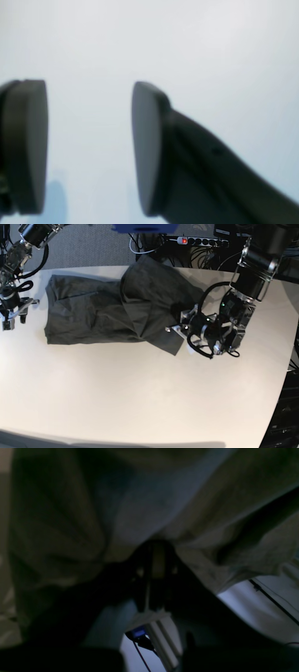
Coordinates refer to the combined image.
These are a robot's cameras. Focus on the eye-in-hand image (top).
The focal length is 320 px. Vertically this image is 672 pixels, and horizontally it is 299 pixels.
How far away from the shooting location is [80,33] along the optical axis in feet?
0.702

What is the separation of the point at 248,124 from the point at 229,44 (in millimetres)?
57

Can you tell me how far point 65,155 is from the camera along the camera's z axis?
0.192 m

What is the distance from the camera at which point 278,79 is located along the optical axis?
25.0cm

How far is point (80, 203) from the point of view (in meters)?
0.188

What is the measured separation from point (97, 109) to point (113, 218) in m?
0.069

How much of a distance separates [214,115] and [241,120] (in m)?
0.020

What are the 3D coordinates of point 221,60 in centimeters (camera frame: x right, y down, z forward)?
(4.7, -3.5, 23.7)

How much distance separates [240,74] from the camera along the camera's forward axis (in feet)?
0.789

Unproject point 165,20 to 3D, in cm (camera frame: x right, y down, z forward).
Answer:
(0.9, -6.4, 23.2)

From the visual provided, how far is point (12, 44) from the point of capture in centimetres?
19.7

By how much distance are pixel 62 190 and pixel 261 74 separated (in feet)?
0.525

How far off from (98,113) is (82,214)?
6.4 cm

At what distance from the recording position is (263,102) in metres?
0.243

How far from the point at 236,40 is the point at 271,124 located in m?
0.064

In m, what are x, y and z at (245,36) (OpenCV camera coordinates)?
(0.065, -0.053, 0.247)

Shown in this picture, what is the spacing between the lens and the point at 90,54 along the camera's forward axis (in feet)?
0.696

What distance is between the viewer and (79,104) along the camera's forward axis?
0.202 m
